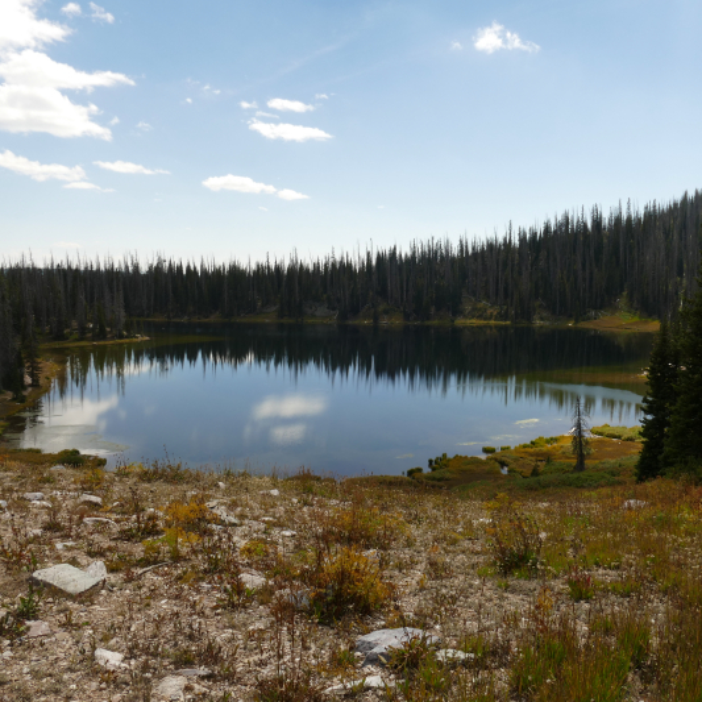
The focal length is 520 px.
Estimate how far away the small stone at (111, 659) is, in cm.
502.7
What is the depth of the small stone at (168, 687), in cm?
462.5
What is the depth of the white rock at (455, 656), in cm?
496.5
